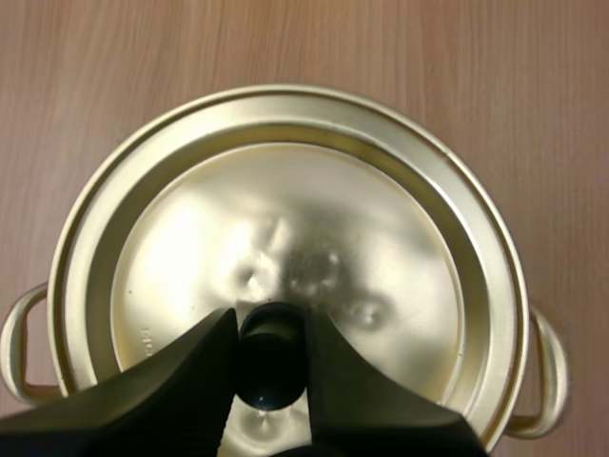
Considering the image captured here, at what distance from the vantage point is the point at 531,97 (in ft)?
0.756

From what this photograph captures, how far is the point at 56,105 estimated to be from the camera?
261 mm

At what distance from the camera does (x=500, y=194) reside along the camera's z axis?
225 mm

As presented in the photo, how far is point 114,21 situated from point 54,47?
4.8 cm

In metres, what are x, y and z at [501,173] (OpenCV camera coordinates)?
(0.117, -0.033, 0.227)

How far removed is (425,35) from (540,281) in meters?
0.171

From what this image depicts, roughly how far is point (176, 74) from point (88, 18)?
84mm

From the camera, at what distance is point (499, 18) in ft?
0.781

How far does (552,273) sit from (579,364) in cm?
5.2

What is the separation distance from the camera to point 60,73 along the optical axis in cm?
26.4

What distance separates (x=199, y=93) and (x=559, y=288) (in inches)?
10.18

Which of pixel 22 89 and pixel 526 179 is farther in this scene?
pixel 22 89

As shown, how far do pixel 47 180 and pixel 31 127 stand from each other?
1.65 inches

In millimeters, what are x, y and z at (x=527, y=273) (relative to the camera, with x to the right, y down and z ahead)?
(129, 27, 218)

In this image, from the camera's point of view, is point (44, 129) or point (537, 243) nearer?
point (537, 243)

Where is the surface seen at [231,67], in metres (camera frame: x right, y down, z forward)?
(-0.054, -0.110, 0.252)

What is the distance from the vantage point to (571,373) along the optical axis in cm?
20.9

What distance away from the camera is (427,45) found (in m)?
0.241

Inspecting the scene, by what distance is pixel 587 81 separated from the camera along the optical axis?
0.228 m

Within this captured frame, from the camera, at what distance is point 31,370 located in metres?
0.237
